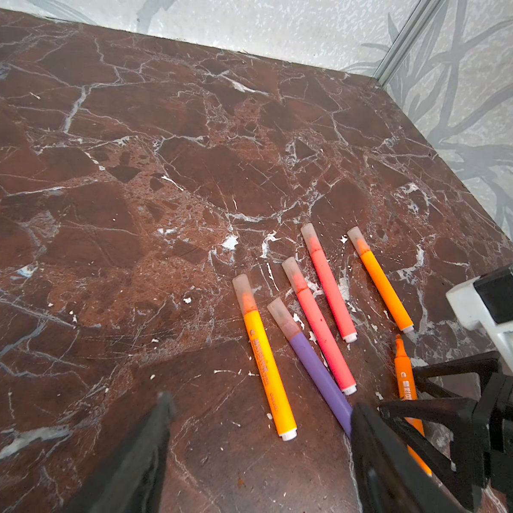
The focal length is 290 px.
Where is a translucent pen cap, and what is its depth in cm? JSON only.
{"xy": [243, 289], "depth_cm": 27.2}
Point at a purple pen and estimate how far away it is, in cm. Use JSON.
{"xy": [317, 371], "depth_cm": 25.7}
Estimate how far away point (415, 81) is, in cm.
72.0
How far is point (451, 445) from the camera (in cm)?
20.3
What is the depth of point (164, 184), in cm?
31.5
